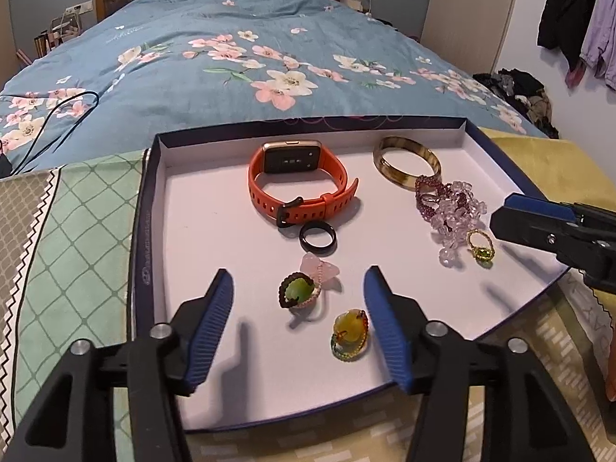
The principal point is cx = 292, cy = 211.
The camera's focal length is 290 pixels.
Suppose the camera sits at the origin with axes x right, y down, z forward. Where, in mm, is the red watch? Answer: (-3, -31, 206)
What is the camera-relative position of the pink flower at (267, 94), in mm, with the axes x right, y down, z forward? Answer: (-48, -163, 430)
